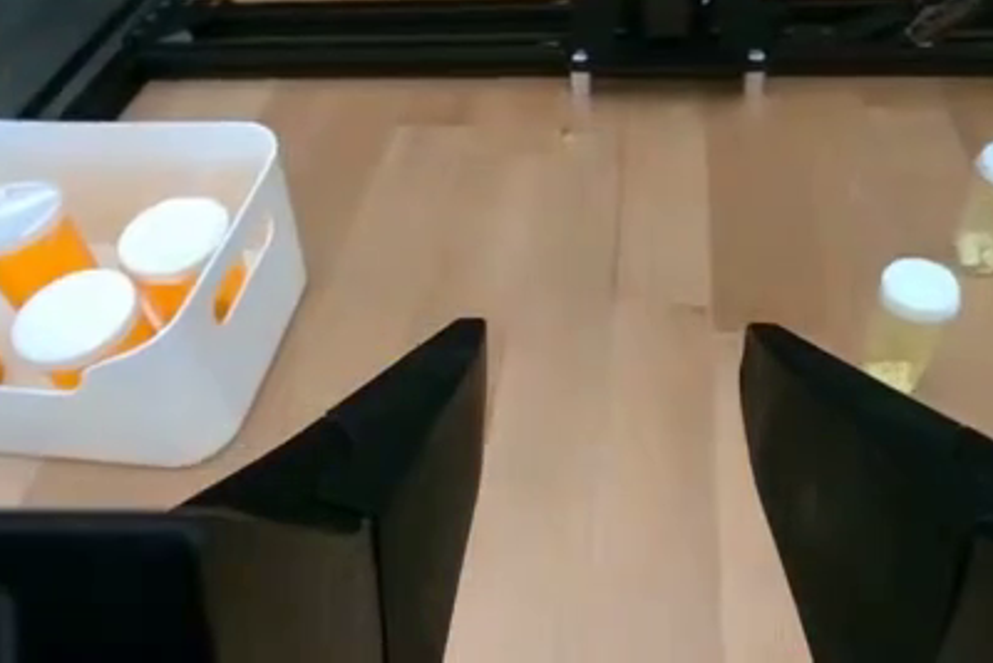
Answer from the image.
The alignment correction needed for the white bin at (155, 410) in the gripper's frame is 16 cm to the left and 11 cm down.
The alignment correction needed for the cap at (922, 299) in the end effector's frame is 12 cm to the right and 7 cm down.
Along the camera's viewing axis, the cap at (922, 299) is 29 cm out.
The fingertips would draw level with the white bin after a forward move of 16 cm.
